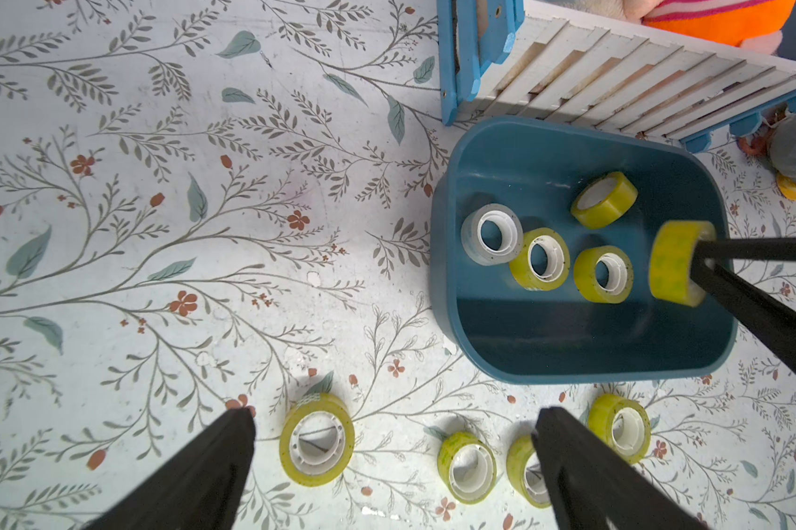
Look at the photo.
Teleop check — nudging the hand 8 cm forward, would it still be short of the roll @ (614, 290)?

yep

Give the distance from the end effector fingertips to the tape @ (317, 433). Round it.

The separation between the fingertips and the tape @ (317, 433) measures 16 cm.

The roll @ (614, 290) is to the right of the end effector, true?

yep

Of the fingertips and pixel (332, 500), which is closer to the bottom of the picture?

Pixel (332, 500) is nearer the bottom of the picture than the fingertips.

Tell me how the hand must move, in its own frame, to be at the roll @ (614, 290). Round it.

The fingertips will meet the roll @ (614, 290) after a gripper-frame move of 19 cm to the right, 7 cm down and 17 cm forward.

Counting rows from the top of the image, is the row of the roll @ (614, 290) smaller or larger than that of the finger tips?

The row number is smaller for the roll @ (614, 290).

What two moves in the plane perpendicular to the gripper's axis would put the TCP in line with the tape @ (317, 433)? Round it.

The in-plane displacement from the gripper axis to the tape @ (317, 433) amounts to 6 cm to the left and 12 cm down.

